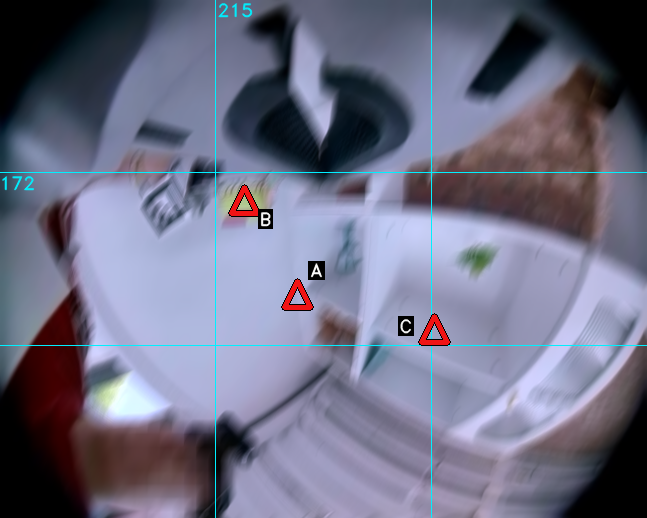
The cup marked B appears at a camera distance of 214 mm.
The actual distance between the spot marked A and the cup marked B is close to 707 mm.
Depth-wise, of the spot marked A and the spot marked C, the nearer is the spot marked C.
